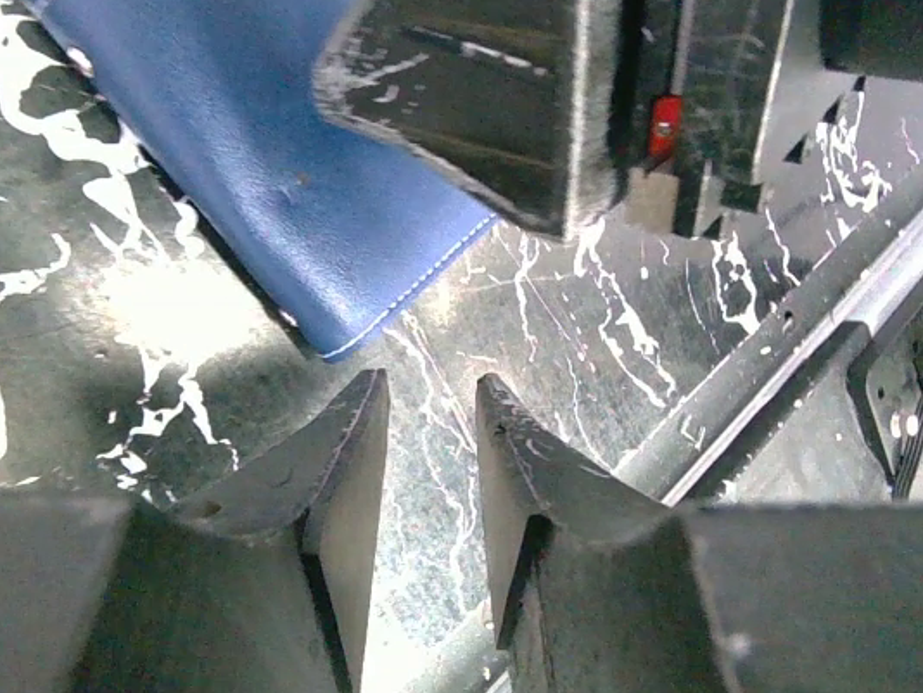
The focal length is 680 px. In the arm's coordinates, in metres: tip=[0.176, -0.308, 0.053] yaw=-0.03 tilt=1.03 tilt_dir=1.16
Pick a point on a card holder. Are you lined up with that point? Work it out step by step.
Card holder: pixel (254, 90)
Spot straight below the gripper: (348, 378)
Gap right in the image ≈ -0.034 m
Gap up in the image ≈ 0.068 m
Image right, in the arm's axes = (cos(yaw), sin(yaw)) = (cos(-0.03), sin(-0.03)) = (1.000, -0.030)
Image up, in the arm's axes = (-sin(yaw), cos(yaw)) = (0.030, 1.000)
Move = gap right × image right + gap up × image up = -0.034 × (1.000, -0.030) + 0.068 × (0.030, 1.000) = (-0.032, 0.069) m
Target = tip + move = (0.176, -0.308) + (-0.032, 0.069) = (0.144, -0.239) m
Length of the move = √((-0.032)² + 0.069²) = 0.076 m
Lined up (within 0.02 m)? 0.076 ≥ 0.02, so no
